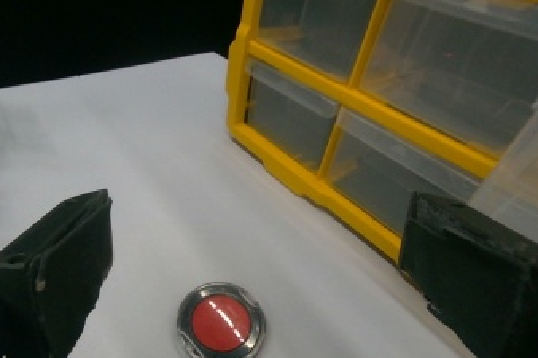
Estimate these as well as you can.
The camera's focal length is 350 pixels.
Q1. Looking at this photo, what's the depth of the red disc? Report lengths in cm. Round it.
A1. 24

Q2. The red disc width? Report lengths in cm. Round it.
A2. 4

